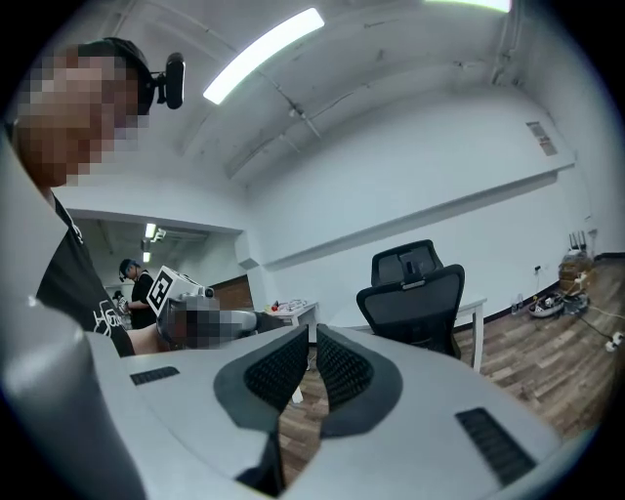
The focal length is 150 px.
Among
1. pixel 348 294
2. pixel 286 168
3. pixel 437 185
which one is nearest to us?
pixel 437 185

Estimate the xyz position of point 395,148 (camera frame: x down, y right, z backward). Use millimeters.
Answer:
(-1212, 985, -1419)

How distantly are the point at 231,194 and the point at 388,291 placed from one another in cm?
268.3

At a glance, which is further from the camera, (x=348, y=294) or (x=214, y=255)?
(x=214, y=255)

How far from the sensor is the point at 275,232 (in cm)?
222.8

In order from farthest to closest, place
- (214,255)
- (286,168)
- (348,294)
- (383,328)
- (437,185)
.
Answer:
1. (214,255)
2. (286,168)
3. (348,294)
4. (437,185)
5. (383,328)

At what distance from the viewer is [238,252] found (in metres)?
2.414

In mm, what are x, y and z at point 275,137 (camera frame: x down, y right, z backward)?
(-1611, -518, -1763)

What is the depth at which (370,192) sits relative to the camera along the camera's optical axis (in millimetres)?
1573

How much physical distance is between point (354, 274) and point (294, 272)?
2.895 ft

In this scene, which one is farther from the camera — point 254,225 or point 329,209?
point 254,225

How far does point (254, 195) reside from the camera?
8.178 feet

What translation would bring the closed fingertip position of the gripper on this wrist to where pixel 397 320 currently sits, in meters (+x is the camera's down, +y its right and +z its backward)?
(0.290, 0.424, -0.514)

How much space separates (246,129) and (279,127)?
487 mm

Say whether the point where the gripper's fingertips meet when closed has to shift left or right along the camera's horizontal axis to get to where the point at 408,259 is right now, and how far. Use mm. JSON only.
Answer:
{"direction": "right", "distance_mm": 398}

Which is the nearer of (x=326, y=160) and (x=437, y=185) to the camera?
(x=437, y=185)

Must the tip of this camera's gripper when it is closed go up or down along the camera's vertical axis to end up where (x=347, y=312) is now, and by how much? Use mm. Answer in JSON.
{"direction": "down", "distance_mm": 456}

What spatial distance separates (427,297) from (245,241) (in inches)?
96.40

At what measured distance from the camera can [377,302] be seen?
0.627 metres

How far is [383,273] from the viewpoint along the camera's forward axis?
25.77 inches

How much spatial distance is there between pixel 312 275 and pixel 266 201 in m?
1.442

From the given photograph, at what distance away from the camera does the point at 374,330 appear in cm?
69.7

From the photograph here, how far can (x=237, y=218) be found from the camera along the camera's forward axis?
2.304 meters

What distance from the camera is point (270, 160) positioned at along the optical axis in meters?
2.221

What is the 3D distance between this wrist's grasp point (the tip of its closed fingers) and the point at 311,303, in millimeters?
1940

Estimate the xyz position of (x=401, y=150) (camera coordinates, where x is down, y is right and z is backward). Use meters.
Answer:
(-1.173, 1.053, -1.384)

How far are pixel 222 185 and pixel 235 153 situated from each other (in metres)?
0.576
